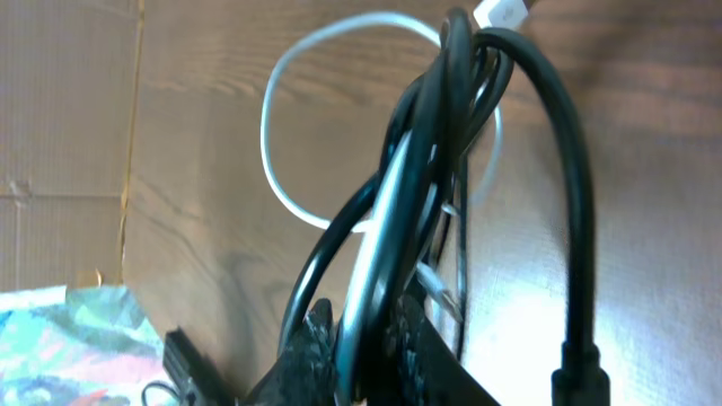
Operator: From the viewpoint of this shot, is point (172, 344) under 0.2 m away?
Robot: no
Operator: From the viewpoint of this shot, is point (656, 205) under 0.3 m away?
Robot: yes
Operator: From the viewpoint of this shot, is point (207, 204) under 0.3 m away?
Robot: no
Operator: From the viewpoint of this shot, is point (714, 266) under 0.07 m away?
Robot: no
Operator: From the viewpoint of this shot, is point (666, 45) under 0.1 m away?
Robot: no
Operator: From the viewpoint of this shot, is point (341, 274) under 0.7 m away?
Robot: yes
